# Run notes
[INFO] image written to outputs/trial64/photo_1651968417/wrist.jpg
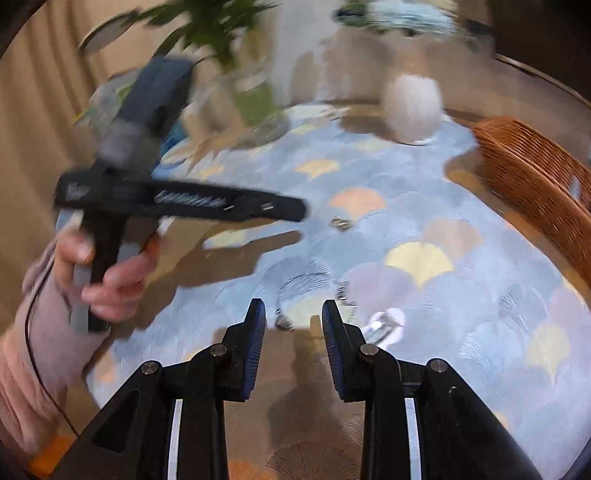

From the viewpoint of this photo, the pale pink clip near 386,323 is 14.3 cm away.
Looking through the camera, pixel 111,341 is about 18.0 cm away.
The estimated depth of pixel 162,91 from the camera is 9.5 cm.
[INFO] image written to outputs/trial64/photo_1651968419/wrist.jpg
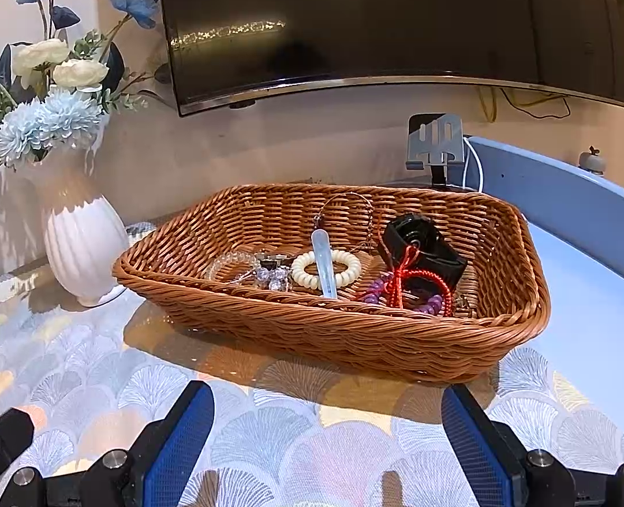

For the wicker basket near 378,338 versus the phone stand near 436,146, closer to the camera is the wicker basket.
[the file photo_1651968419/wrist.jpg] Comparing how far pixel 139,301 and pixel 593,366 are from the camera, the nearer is pixel 593,366.
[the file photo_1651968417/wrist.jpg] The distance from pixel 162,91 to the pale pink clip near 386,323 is 20.2 cm.
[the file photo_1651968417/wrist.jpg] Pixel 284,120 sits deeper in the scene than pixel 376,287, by 24.9 cm.
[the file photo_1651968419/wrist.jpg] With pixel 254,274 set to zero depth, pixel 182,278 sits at -6.0 cm.
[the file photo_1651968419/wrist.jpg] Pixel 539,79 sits 41.2 cm from the camera.
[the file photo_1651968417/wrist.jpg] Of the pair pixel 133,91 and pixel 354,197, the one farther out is pixel 354,197.
